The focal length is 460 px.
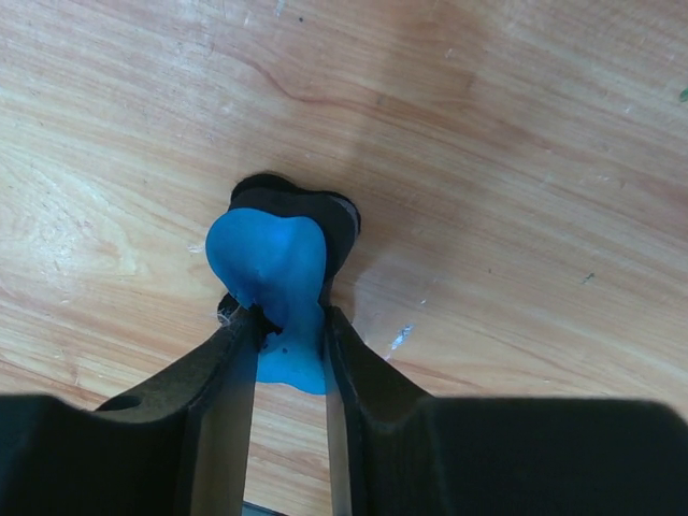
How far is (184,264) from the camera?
15.8 centimetres

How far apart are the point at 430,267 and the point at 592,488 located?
0.376 feet

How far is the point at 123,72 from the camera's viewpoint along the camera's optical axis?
11.6 centimetres

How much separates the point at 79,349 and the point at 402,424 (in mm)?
204

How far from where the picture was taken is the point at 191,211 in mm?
142

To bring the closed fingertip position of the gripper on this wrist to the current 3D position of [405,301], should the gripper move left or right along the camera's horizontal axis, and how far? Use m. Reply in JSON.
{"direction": "right", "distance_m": 0.037}

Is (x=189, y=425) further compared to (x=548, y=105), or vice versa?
(x=548, y=105)

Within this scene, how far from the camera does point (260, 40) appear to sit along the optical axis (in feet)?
0.353

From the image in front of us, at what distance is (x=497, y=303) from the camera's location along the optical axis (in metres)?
0.151

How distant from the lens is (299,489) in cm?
25.7

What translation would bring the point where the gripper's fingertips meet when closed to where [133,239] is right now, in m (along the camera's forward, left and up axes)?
(0.005, 0.055, 0.025)

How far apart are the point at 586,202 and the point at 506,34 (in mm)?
49

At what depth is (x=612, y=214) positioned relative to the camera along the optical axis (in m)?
0.126

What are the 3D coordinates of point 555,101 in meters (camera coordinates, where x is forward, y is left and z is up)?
(0.109, -0.048, 0.036)

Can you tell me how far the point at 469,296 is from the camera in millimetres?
150

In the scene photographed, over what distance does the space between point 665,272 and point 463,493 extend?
0.134m

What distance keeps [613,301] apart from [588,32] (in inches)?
3.17

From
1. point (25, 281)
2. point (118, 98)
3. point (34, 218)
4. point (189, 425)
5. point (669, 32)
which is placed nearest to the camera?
point (189, 425)

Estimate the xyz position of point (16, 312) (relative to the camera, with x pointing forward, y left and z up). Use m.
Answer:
(0.189, 0.142, -0.024)

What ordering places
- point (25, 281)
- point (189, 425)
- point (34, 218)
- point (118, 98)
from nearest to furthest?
point (189, 425)
point (118, 98)
point (34, 218)
point (25, 281)

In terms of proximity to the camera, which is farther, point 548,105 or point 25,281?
point 25,281

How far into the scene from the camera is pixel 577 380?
168mm

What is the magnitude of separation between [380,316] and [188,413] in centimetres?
10.2

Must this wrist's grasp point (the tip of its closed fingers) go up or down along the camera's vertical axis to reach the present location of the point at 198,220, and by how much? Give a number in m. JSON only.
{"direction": "up", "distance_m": 0.030}

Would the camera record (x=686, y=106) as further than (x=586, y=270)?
No

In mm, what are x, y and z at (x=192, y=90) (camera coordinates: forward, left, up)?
(117, 40, 44)

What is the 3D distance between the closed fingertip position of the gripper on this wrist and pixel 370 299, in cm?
2.7
